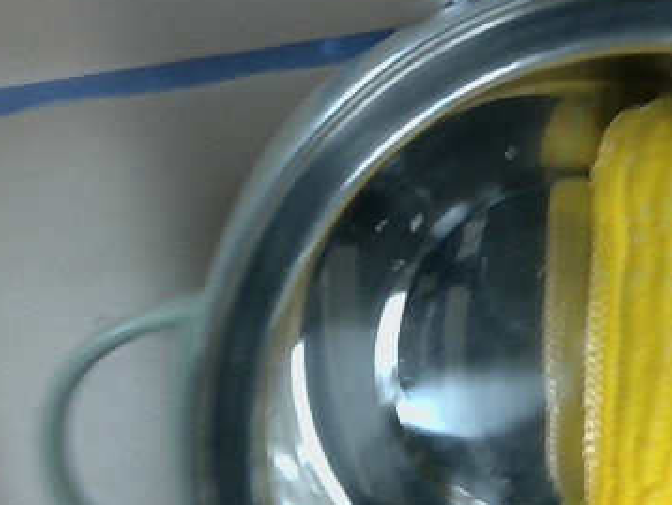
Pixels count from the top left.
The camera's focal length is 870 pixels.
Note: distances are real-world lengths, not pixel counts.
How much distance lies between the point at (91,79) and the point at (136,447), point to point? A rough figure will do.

15 centimetres

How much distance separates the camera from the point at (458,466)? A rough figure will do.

32 centimetres

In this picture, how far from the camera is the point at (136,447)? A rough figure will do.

36 centimetres

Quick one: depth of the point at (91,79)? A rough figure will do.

33 centimetres

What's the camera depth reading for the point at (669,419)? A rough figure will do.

27 centimetres

